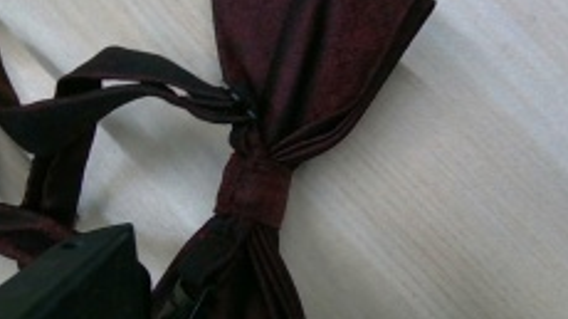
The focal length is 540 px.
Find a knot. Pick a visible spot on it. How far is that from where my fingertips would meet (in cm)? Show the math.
Where the fingertips would meet: pixel (386, 251), depth ≈ 11.2 cm
Knot: pixel (255, 179), depth ≈ 12.8 cm
Forward = object depth - fingertip depth = 12.8 - 11.2 = 1.6 cm
Right of the fingertips ≈ -3.0 cm
Down from the fingertips ≈ -1.6 cm
Straight-line distance = √(forward² + right² + down²) = √(1.6² + (-3.0)² + (-1.6)²) = 3.8 cm
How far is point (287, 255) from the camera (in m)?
0.15
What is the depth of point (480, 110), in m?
0.14
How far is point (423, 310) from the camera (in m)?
0.14
